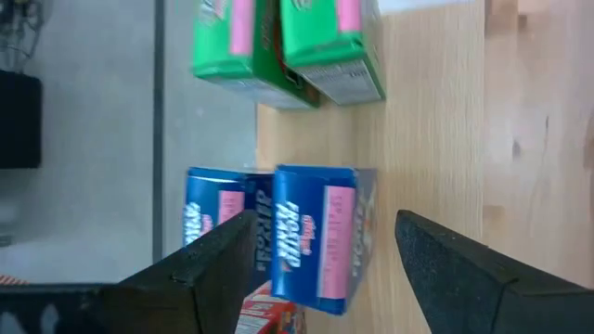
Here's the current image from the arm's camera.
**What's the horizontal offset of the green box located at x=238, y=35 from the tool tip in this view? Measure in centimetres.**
left: 4.4 centimeters

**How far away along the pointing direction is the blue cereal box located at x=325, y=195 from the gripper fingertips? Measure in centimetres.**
3.6 centimeters

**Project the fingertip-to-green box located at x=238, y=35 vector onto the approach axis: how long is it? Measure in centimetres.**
8.0 centimeters

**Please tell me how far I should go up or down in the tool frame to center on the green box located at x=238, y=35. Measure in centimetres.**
up: 6.8 centimeters

